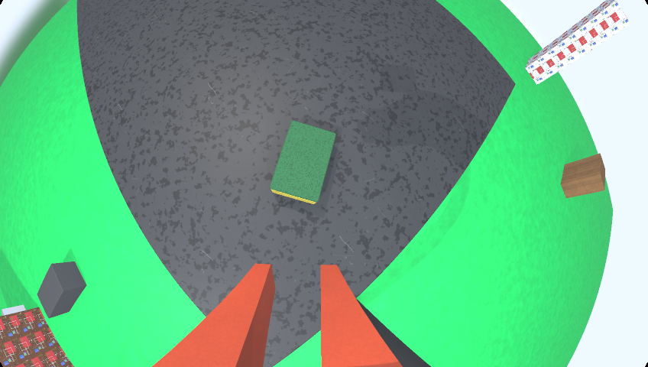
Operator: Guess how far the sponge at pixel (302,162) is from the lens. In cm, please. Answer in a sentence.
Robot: In this image, the depth of the sponge at pixel (302,162) is roughly 30 centimeters.
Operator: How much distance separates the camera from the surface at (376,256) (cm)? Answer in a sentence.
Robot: The camera is separated from the surface at (376,256) by 32 centimeters.
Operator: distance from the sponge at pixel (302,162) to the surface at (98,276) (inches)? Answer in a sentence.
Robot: In the real scene, the sponge at pixel (302,162) and the surface at (98,276) are separated by 58 inches, point to point.
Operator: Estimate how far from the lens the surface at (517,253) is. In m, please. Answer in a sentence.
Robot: The camera sees the surface at (517,253) at a depth of 1.22 meters.
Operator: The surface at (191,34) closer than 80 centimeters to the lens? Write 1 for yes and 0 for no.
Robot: 1
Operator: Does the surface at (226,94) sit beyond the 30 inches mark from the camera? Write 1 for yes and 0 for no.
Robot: 0
